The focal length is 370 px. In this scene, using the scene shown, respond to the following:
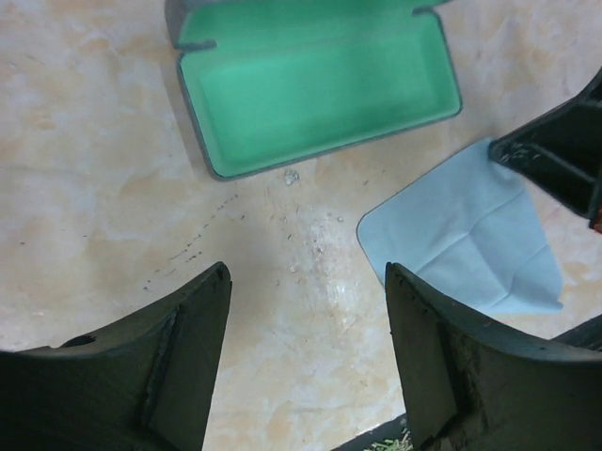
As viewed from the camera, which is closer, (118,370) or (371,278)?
(118,370)

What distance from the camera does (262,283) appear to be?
0.674ft

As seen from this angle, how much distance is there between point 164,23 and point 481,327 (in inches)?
7.88

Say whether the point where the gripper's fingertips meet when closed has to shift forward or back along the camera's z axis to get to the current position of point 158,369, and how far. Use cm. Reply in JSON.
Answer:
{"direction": "back", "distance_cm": 7.0}

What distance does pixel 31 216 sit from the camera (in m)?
0.170

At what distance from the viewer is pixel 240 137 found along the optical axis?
0.655 ft

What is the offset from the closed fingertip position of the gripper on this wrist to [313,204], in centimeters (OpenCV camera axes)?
(0.4, -3.2, 6.6)

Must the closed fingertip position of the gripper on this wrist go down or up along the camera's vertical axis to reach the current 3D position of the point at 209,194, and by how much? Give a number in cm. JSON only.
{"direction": "up", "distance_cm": 3.6}

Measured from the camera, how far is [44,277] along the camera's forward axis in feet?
0.564

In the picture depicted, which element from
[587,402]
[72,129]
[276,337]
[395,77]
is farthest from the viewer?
[395,77]

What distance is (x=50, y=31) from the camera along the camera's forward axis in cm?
17.2

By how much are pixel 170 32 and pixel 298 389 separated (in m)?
0.196

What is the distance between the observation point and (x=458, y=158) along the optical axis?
24.7 cm

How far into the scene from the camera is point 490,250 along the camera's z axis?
257mm

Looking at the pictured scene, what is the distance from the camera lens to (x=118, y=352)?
64 mm

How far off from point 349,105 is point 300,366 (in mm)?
157

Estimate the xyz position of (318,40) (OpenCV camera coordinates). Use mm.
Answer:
(7, -106, 210)

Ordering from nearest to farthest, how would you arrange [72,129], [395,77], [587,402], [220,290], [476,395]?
[587,402], [476,395], [220,290], [72,129], [395,77]

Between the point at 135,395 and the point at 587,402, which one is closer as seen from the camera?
the point at 587,402

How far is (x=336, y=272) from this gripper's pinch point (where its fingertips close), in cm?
7.3

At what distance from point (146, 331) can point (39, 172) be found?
135 millimetres

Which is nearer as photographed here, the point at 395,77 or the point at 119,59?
the point at 119,59

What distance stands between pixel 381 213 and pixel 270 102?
94 mm

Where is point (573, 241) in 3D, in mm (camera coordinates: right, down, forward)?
(209, 12, 284)

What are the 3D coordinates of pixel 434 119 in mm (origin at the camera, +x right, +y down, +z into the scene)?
(79, -65, 224)

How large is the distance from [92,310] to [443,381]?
0.165 meters

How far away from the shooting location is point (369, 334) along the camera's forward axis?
22.7cm
